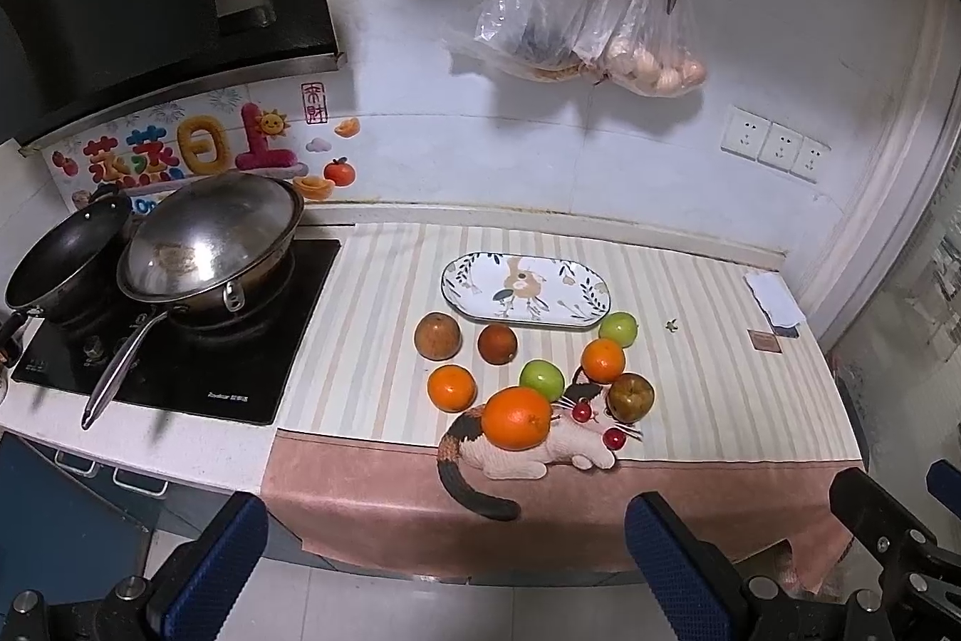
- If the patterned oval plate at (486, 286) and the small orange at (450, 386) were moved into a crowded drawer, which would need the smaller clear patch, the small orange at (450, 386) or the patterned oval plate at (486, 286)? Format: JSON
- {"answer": "the small orange"}
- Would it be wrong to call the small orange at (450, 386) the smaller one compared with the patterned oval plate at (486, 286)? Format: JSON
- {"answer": "no"}
